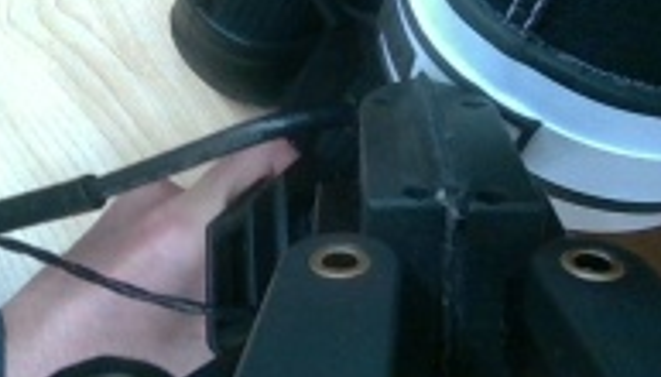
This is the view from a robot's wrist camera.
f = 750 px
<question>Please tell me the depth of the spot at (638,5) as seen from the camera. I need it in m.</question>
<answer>It's roughly 0.103 meters from the lens.</answer>
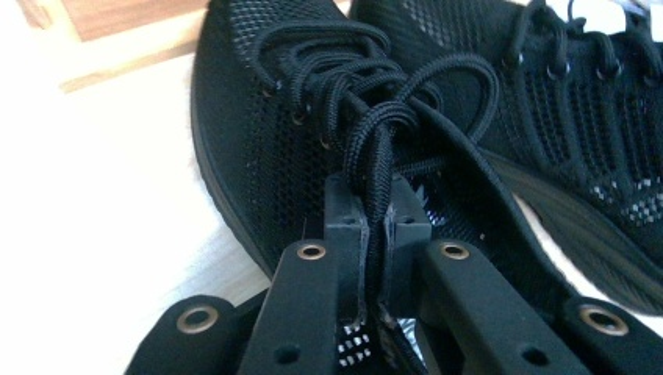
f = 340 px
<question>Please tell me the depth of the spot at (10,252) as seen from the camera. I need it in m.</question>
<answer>It's roughly 0.156 meters from the lens.</answer>
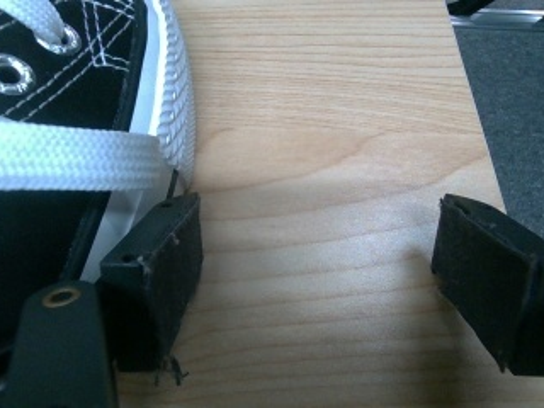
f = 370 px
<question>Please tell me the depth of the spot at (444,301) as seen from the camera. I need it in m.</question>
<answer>It's roughly 0.103 meters from the lens.</answer>
